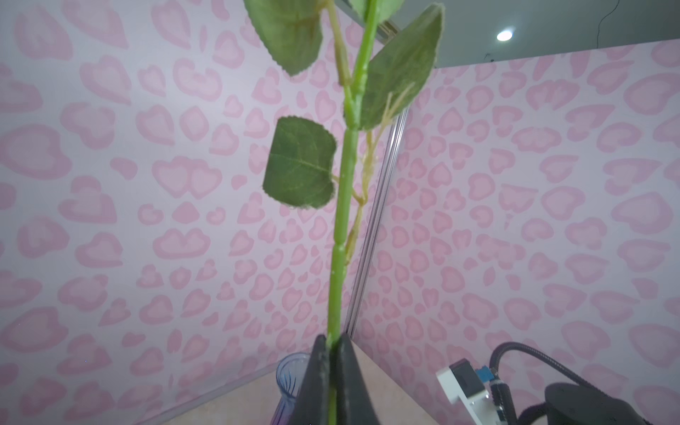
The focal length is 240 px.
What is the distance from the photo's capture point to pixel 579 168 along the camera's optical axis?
523 mm

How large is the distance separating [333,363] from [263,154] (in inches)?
21.10

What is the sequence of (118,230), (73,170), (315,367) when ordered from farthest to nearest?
(118,230) > (73,170) > (315,367)

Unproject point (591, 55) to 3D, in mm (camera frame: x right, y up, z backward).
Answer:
(568, 320, -519)

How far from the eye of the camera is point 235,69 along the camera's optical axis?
0.483 metres

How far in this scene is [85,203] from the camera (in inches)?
15.14

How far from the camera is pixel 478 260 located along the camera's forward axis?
0.656m

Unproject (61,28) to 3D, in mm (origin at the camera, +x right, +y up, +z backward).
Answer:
(-373, 238, -329)

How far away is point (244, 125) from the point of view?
1.709ft

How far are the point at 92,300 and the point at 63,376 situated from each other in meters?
0.133

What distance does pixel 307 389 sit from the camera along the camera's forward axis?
6.7 cm

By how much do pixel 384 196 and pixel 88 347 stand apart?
2.656 ft

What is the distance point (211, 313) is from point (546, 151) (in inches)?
34.45

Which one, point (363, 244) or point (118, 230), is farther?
point (363, 244)

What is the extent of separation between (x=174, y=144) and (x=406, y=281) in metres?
0.737

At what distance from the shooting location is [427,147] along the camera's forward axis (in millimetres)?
767

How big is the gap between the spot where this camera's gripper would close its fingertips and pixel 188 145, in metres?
0.490

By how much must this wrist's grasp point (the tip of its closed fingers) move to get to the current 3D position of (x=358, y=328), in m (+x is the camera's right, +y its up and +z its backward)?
(0.110, -0.379, -0.846)

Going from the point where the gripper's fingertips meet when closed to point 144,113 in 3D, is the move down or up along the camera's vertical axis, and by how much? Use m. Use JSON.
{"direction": "up", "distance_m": 0.210}

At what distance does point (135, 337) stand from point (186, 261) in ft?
0.532

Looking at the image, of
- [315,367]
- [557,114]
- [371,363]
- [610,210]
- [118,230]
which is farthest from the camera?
[371,363]

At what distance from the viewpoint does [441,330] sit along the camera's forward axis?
0.718 meters

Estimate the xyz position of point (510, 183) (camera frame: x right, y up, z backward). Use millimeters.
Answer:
(460, 69, -610)

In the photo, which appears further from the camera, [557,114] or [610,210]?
[557,114]

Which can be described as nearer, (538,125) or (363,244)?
(538,125)

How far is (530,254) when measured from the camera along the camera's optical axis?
57.8 centimetres

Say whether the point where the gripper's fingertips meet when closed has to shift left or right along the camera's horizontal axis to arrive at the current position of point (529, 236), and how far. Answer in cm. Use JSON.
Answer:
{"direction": "right", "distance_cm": 48.6}
